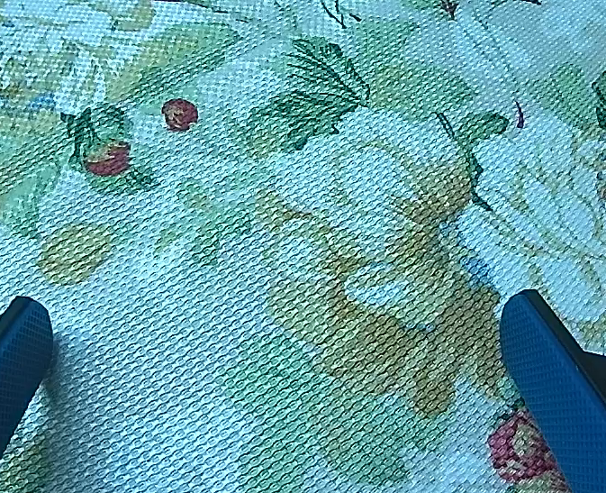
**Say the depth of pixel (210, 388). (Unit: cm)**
11.0cm

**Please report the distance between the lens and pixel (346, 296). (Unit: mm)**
119mm

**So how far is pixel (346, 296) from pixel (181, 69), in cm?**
7.9cm

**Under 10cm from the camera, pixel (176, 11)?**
No

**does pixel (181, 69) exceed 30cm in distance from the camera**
No

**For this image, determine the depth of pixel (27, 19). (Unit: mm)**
158mm

